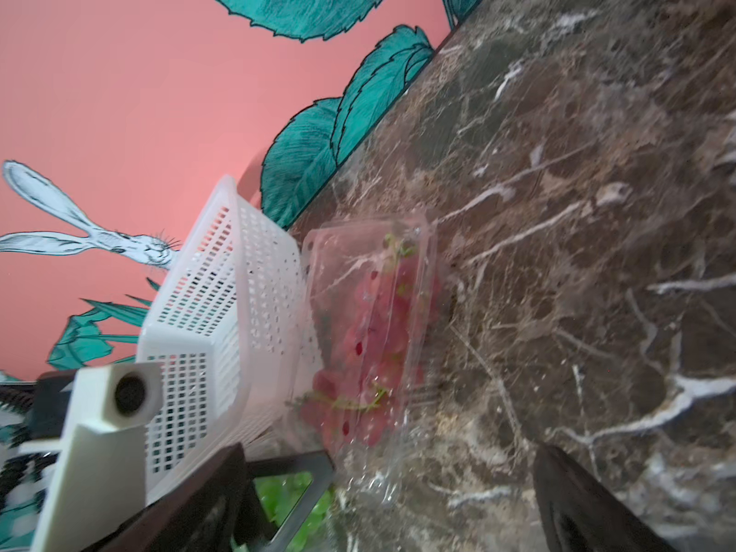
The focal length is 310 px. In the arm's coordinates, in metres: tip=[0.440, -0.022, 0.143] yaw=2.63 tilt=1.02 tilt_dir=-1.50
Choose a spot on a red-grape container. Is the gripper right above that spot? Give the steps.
Red-grape container: pixel (367, 261)
Spot straight below the gripper: (531, 431)
Gap right in the picture ≈ -0.137 m
Gap up in the picture ≈ 0.138 m
Picture right, in the arm's axes = (cos(yaw), sin(yaw)) = (cos(2.63), sin(2.63)) = (-0.872, 0.490)
Picture up, in the arm's axes = (-sin(yaw), cos(yaw)) = (-0.490, -0.872)
Move = gap right · picture right + gap up · picture up = -0.137 · (-0.872, 0.490) + 0.138 · (-0.490, -0.872) = (0.052, -0.187) m
New position = tip + move = (0.440, -0.022) + (0.052, -0.187) = (0.492, -0.209) m
Length of the move = √(0.052² + (-0.187)²) = 0.194 m
Lined up (within 0.02 m)? 0.194 ≥ 0.02, so no
